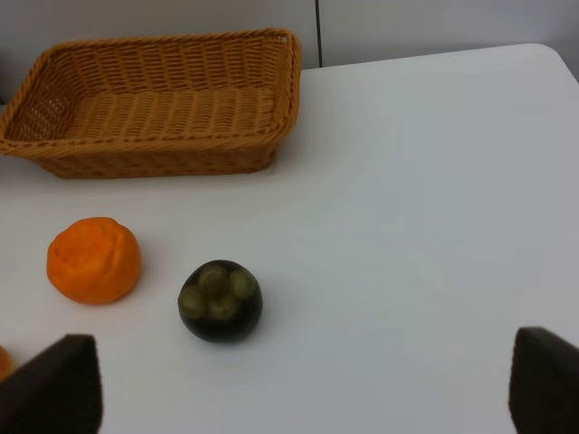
Q: Report the distance the mangosteen at (221, 301) lies ahead of the fingertips along the gripper's heading. Give it in millimetres.
A: Approximately 236 mm.
Q: Left or right: which way must the jaws travel to line up with the mangosteen at (221, 301)?
A: Left.
